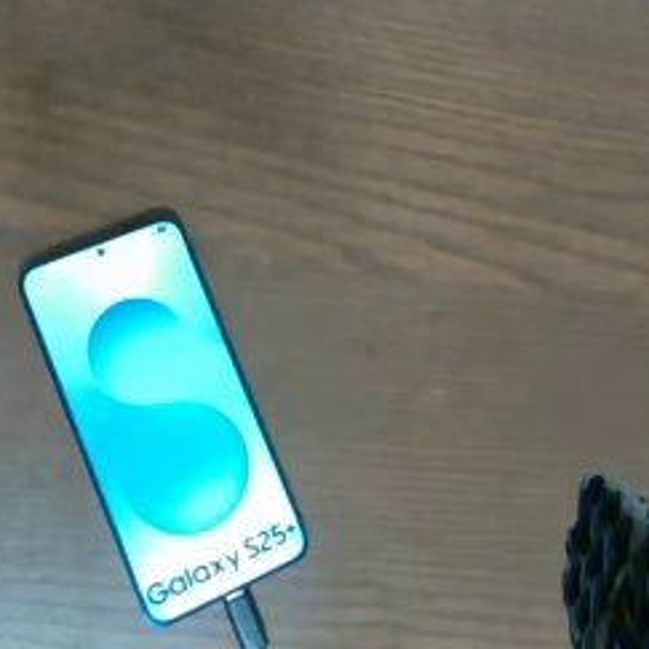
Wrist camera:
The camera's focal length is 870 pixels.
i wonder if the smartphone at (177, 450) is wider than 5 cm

Yes.

